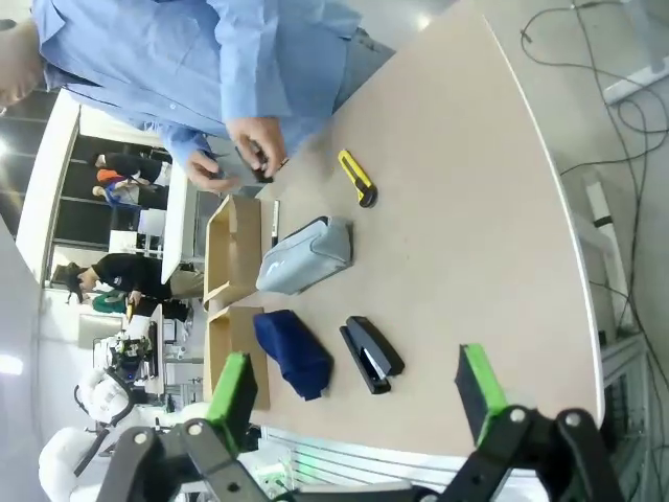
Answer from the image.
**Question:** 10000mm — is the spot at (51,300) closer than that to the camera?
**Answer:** Yes

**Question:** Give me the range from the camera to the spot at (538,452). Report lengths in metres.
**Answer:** 0.09

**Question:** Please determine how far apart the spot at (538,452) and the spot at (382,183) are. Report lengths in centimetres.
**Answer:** 51

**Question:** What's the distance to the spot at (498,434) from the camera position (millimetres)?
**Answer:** 86

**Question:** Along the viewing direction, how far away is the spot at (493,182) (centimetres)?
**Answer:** 40

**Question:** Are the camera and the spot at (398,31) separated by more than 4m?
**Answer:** No

